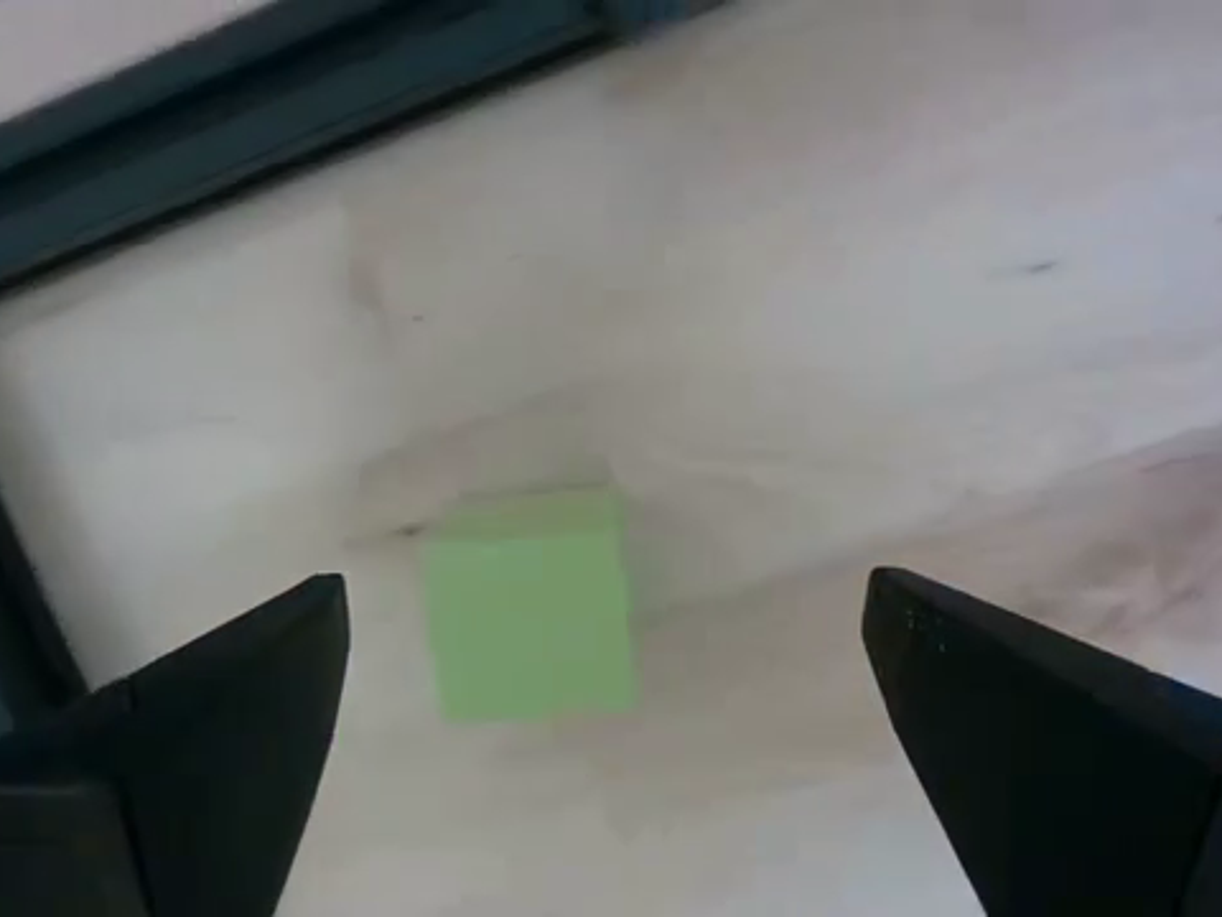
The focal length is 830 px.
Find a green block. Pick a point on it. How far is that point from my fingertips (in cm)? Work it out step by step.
Where the fingertips would meet: pixel (606, 611), depth ≈ 11.0 cm
Green block: pixel (528, 607), depth ≈ 12.0 cm
Ahead = object depth - fingertip depth = 12.0 - 11.0 = 1.0 cm
Right of the fingertips ≈ -1.0 cm
Down from the fingertips ≈ 0.1 cm
Straight-line distance = √(ahead² + right² + down²) = √(1.0² + (-1.0)² + 0.1²) = 1.4 cm
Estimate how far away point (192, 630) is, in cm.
15.6
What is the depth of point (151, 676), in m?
0.075
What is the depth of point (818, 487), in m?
0.145
